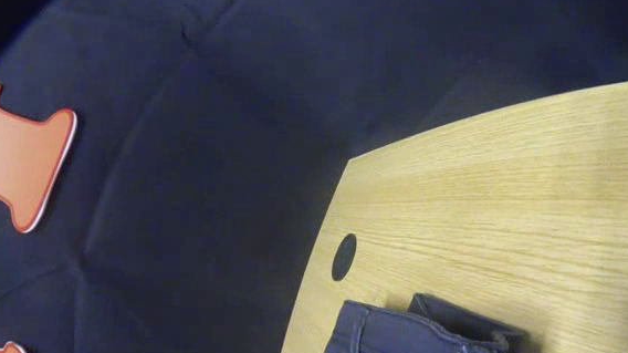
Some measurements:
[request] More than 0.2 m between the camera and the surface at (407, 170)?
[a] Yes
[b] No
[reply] a
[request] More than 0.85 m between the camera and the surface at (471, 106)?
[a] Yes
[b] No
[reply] b
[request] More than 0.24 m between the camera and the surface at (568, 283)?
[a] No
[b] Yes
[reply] a
